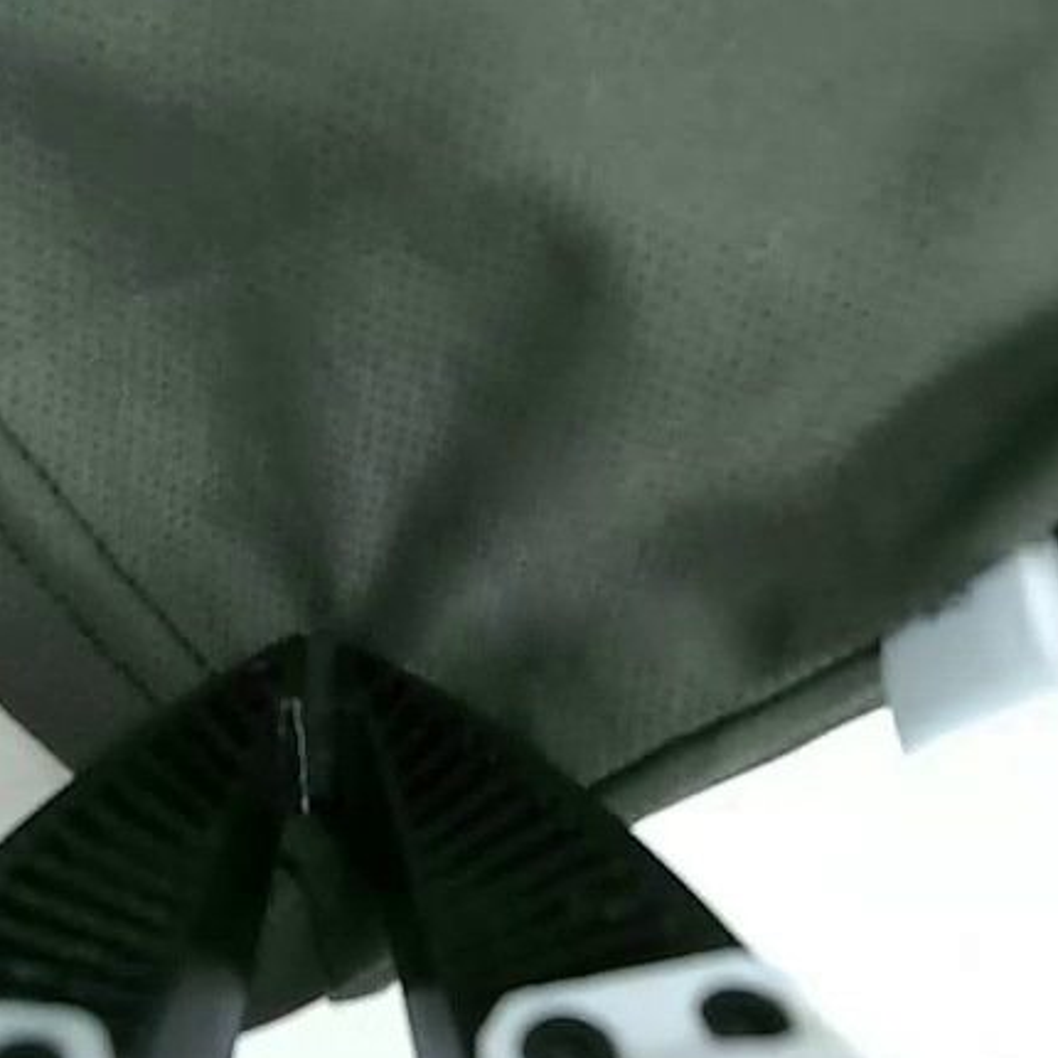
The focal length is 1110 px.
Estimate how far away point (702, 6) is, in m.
0.107
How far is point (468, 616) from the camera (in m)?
0.124
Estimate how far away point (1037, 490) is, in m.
0.116
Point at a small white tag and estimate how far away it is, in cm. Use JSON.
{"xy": [987, 653], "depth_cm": 11.6}
